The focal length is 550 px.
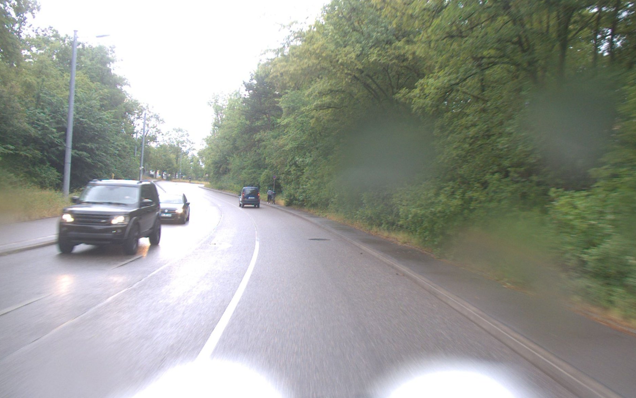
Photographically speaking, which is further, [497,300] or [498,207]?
[498,207]

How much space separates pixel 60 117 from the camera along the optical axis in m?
33.7

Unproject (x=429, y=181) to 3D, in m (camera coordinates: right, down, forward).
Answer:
(2.94, -0.45, 14.54)

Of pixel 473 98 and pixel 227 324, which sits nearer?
pixel 227 324

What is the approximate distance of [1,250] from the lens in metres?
13.8

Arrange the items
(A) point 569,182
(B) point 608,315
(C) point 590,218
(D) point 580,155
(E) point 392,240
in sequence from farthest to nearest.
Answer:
(E) point 392,240, (A) point 569,182, (D) point 580,155, (C) point 590,218, (B) point 608,315

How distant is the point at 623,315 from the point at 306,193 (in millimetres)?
36706

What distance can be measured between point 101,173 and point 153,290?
29.3 metres

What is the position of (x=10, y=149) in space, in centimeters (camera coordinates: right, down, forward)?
(-1762, -270, 3180)

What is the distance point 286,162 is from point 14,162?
22.0m

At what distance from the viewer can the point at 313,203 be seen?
41943 millimetres

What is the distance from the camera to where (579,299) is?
7305 millimetres

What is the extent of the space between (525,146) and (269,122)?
5516cm

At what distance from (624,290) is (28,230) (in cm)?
1849

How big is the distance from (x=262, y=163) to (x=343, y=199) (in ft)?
144

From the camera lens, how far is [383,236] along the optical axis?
20.1 meters

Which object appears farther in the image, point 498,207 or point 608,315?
point 498,207

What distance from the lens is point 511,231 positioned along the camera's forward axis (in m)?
12.1

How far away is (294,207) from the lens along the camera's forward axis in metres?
48.1

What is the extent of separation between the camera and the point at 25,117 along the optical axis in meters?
33.7

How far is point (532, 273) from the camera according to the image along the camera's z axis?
8732 millimetres

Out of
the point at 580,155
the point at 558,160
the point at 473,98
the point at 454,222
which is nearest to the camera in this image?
the point at 580,155

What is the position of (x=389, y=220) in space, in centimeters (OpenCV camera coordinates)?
(280, 80, 2148)
